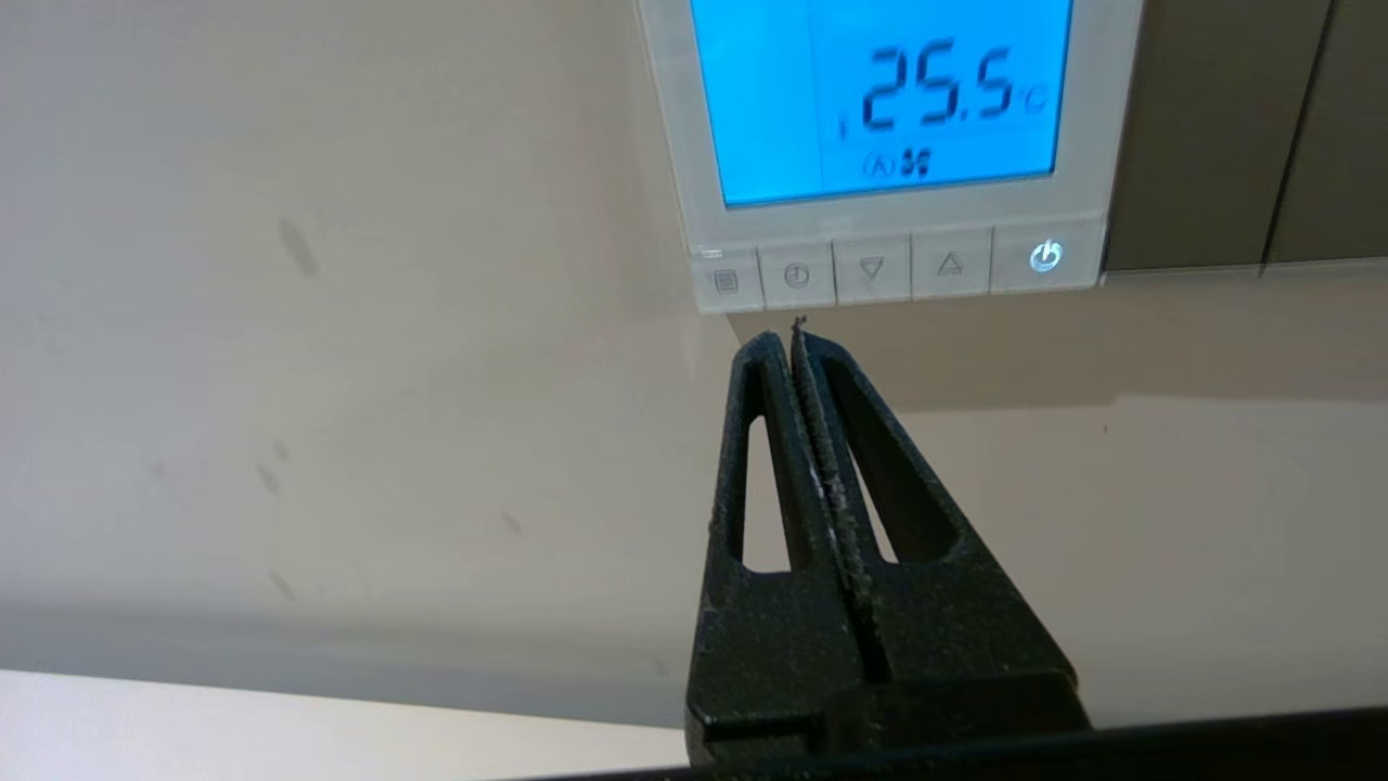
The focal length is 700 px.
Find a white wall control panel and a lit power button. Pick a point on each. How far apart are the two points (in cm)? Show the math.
White wall control panel: at (901, 217), depth ~ 13.4 cm
Lit power button: at (1044, 257), depth ~ 13.2 cm
Offset in the image plane ~ 2.8 cm
Depth offset = 13.4 - 13.2 = 0.2 cm
Distance = sqrt(offset in the image plane**2 + depth offset**2) = sqrt(2.8**2 + 0.2**2) = 2.8 cm
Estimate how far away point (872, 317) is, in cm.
16.4
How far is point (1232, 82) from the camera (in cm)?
11.8
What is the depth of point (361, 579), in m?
0.271
